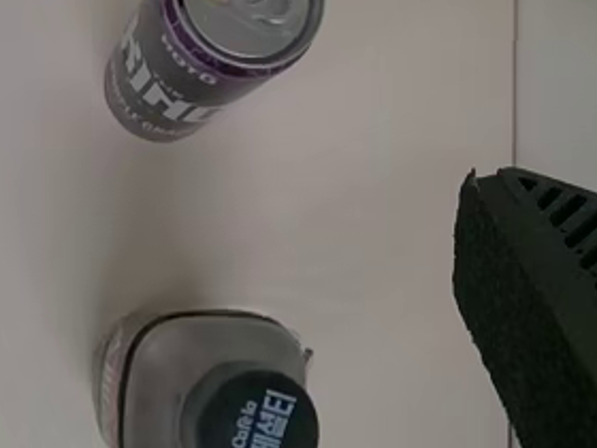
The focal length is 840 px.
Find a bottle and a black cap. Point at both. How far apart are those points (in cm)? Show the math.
Bottle: at (207, 414), depth ~ 24.4 cm
Black cap: at (259, 419), depth ~ 24.7 cm
Difference in the image plane ~ 1.5 cm
Depth difference = 24.7 - 24.4 = 0.3 cm
Distance = sqrt(difference in the image plane**2 + depth difference**2) = sqrt(1.5**2 + 0.3**2) = 1.5 cm
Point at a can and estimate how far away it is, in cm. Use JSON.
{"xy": [231, 13], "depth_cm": 28.1}
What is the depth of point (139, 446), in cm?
27.6
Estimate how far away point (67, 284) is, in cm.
39.8
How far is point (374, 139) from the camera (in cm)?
45.4
